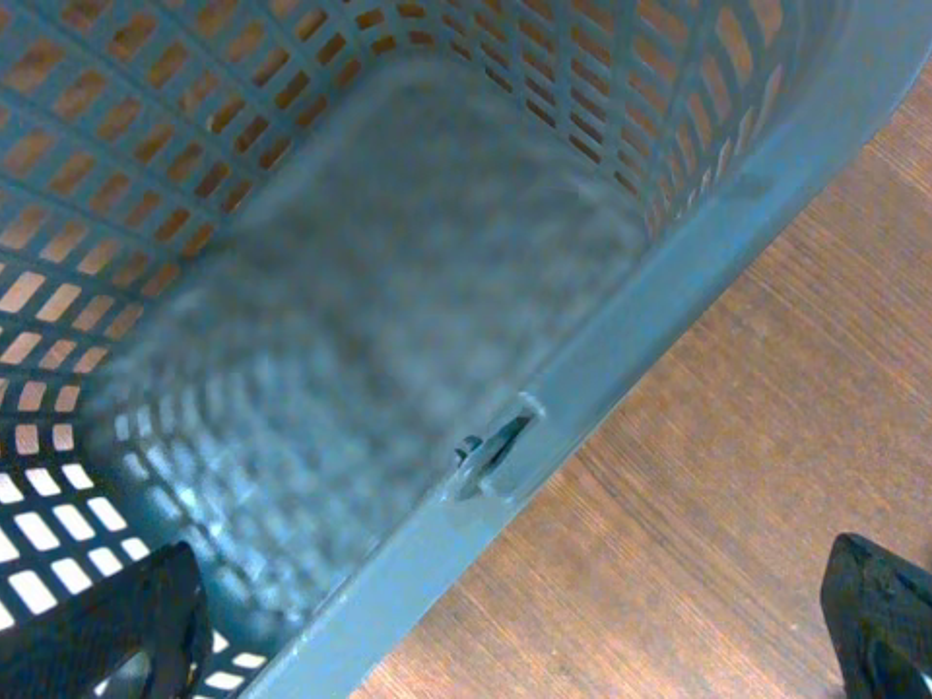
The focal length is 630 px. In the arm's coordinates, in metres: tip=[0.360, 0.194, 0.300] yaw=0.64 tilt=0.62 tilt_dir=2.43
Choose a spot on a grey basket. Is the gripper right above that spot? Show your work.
Grey basket: at (103, 119)
Going straight down, the gripper lands at: (591, 478)
Error right in the image ~ -0.230 m
Error up in the image ~ 0.176 m
Image right, in the arm's axes = (cos(yaw), sin(yaw)) = (cos(0.64), sin(0.64)) = (0.802, 0.597)
Image up, in the arm's axes = (-sin(yaw), cos(yaw)) = (-0.597, 0.802)
Move = error right * image right + error up * image up = -0.230 * (0.802, 0.597) + 0.176 * (-0.597, 0.802) = (-0.290, 0.004) m
New position = tip + move = (0.360, 0.194) + (-0.290, 0.004) = (0.070, 0.198) m
Length of the move = sqrt((-0.290)**2 + 0.004**2) = 0.290 m
Lined up (within 0.02 m)? 0.290 >= 0.02, so no
